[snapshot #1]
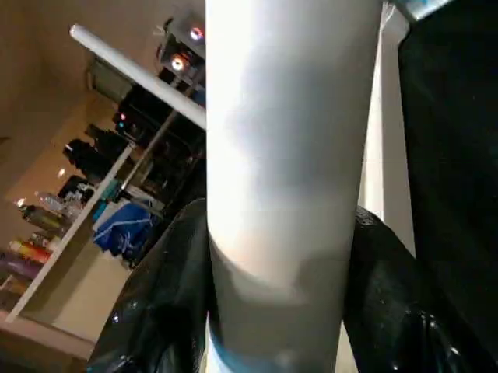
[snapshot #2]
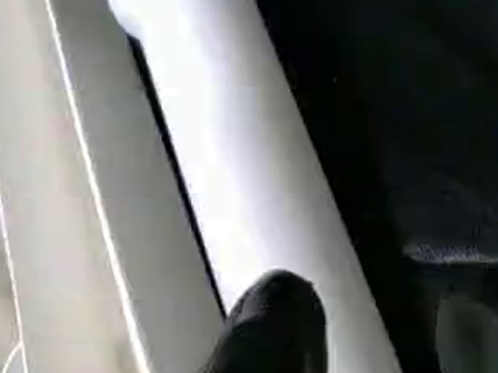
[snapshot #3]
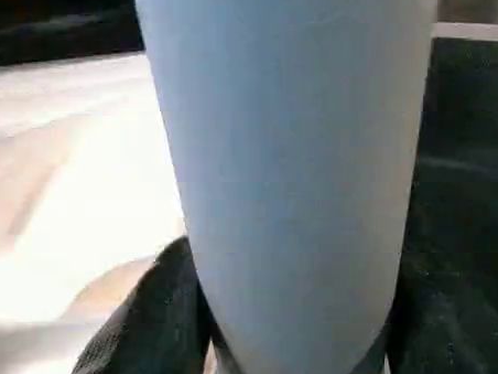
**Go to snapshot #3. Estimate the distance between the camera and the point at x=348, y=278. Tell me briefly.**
Estimated at 6.0 centimetres.

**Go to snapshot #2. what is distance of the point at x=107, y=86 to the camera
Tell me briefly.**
Somewhere near 22.6 centimetres.

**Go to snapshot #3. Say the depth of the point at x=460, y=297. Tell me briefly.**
Estimated at 6.6 centimetres.

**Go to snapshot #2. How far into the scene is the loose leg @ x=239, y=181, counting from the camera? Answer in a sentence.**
It's 16.4 centimetres away.

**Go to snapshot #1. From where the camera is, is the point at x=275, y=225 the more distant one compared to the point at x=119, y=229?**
No.

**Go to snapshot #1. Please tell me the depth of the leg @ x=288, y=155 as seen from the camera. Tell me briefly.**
6.4 centimetres.

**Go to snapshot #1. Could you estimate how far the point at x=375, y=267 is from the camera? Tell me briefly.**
Estimated at 7.4 centimetres.

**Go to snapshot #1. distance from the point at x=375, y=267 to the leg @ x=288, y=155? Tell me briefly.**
Around 3.5 centimetres.

